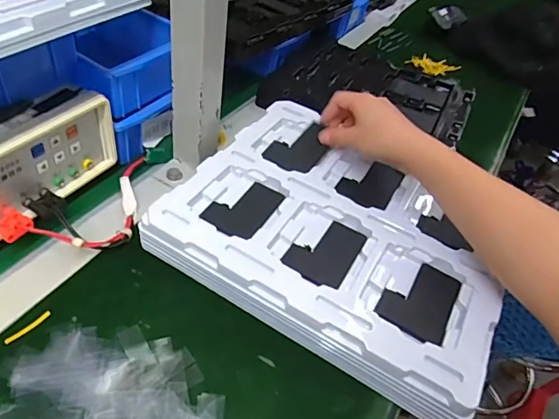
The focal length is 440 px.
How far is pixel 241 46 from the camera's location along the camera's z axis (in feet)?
1.939

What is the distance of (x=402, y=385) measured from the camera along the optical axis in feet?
1.138

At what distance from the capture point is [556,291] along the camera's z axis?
343 millimetres

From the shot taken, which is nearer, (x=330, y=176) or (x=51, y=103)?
(x=51, y=103)

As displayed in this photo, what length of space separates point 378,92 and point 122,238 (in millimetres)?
437

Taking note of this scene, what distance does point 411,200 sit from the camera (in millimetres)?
483

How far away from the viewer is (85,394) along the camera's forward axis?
1.070ft

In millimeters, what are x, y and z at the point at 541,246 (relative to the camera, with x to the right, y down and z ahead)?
(198, 28, 349)

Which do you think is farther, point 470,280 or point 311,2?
point 311,2

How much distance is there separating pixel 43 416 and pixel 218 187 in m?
0.256

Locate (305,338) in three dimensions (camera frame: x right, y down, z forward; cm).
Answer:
(2.1, 11.0, 37.5)

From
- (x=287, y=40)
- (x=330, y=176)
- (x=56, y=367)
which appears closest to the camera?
(x=56, y=367)

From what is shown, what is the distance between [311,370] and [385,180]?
237 mm

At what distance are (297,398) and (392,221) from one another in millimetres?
198

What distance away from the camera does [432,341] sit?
0.366m

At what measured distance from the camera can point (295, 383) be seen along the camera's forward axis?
36.3 centimetres

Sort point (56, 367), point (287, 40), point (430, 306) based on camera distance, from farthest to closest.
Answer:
1. point (287, 40)
2. point (430, 306)
3. point (56, 367)

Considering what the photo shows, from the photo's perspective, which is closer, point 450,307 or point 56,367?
point 56,367

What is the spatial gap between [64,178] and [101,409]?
0.775 feet

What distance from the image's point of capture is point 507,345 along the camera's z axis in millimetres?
826

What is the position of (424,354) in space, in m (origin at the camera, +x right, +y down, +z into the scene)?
(0.113, 0.114, 0.352)

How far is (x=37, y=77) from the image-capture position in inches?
15.79

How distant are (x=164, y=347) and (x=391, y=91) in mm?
496
